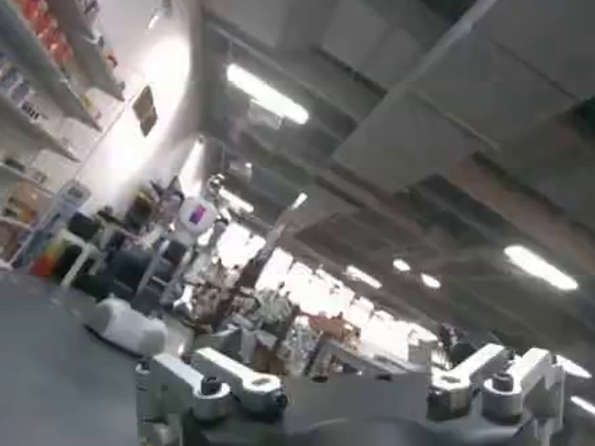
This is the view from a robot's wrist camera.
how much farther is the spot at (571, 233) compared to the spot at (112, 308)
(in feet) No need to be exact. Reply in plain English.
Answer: The spot at (571, 233) sits deeper in the scene than the spot at (112, 308), by 5 ft.
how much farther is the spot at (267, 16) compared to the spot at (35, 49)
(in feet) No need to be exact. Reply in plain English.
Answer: The spot at (267, 16) sits deeper in the scene than the spot at (35, 49), by 9 ft.
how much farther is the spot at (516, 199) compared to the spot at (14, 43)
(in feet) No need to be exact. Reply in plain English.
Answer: The spot at (516, 199) sits deeper in the scene than the spot at (14, 43), by 9 ft.
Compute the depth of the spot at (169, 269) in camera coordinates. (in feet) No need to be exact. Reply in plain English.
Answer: The camera is separated from the spot at (169, 269) by 14 ft.
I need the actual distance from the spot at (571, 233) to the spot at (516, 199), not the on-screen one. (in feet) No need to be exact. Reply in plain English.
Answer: The Euclidean distance from the spot at (571, 233) to the spot at (516, 199) measures 3 ft.
